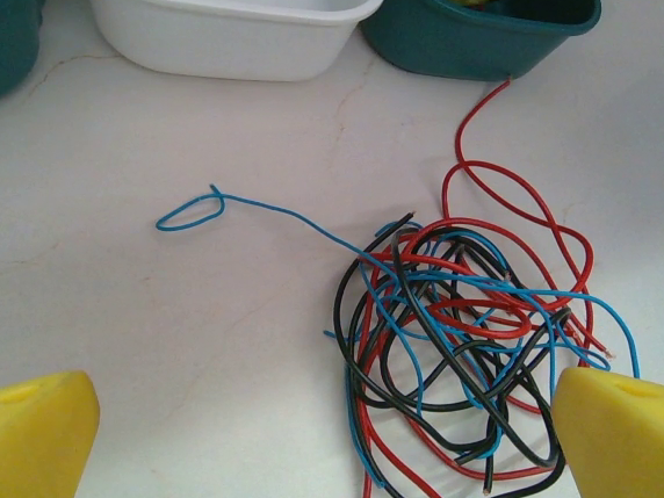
From the fingertips, the distance to the dark teal plastic tray @ (427, 35) comes to 245 mm.
Aiming the tool tip at the white plastic tray @ (235, 12) without moving forward requires 39 mm to the left and 69 mm up.
Counting only the direction the gripper points, the white plastic tray @ (235, 12) is ahead of the jaw tips by 157 mm.
